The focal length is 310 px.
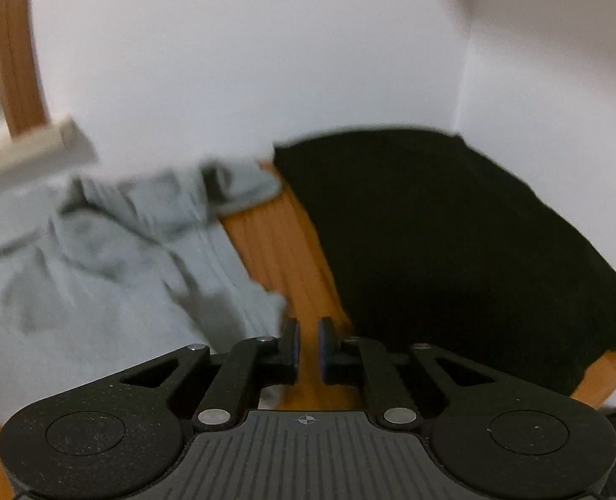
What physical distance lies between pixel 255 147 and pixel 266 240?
0.567 feet

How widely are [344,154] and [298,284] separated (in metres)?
0.204

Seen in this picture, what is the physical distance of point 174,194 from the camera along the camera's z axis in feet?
1.042

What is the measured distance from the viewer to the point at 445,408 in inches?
2.37

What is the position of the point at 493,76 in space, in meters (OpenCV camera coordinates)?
(0.251, -0.236, 0.324)

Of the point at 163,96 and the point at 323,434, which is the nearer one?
the point at 323,434

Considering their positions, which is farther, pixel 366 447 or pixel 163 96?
pixel 163 96

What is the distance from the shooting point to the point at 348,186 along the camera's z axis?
33.4cm

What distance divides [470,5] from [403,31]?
12.2cm

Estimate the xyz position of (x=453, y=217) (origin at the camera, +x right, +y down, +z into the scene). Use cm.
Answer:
(14.6, -3.3, 29.1)

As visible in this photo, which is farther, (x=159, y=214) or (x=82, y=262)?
(x=159, y=214)

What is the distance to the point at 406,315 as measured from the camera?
0.213 meters

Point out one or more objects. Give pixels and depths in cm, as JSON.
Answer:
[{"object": "black garment", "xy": [448, 229], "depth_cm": 27.6}]

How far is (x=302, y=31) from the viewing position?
0.322 meters

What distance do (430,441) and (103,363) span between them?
0.720 feet

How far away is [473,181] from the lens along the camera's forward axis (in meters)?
0.350

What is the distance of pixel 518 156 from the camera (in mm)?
330

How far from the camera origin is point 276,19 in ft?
1.004
